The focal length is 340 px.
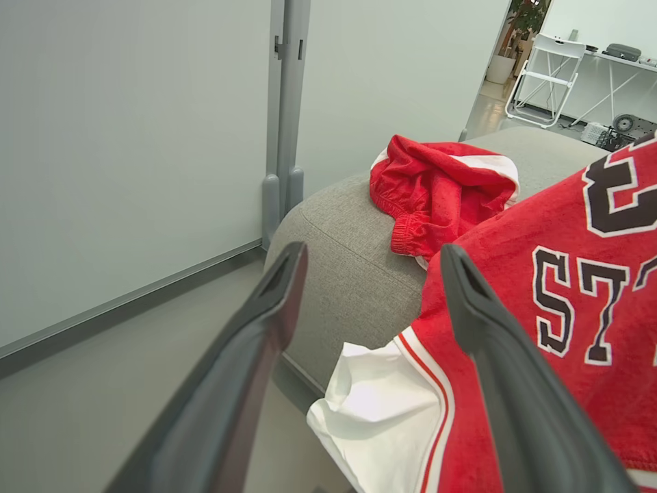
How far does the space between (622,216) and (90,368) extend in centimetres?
72.9

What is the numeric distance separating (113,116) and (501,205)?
516 millimetres

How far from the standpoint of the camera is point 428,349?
0.856 ft

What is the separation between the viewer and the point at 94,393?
1.824ft

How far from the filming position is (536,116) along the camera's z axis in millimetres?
3405

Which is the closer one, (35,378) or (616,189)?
(616,189)

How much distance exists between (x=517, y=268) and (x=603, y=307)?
2.18 inches

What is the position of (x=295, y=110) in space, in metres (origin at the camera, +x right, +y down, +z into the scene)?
(-0.066, -0.282, 0.697)

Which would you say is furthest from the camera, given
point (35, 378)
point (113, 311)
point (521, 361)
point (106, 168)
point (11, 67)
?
point (113, 311)

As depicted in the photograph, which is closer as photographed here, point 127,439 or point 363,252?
point 363,252

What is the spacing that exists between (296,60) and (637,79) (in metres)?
3.844

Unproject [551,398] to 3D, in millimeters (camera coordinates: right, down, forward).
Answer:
(39, 27, 55)

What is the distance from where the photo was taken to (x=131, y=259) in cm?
60.0

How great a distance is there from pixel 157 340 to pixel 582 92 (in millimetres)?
4236

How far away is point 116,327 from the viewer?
2.165ft

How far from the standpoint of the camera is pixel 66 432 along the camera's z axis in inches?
19.91

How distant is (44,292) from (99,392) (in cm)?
17.5

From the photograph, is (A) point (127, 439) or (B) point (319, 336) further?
(A) point (127, 439)

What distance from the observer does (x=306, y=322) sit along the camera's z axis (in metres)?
0.441

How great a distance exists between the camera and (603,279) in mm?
175

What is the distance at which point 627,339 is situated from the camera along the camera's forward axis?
154mm

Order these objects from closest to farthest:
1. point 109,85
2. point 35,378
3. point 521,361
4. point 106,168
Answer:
point 521,361 < point 109,85 < point 106,168 < point 35,378

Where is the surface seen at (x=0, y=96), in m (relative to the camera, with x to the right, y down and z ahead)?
(-0.361, -0.164, 0.382)
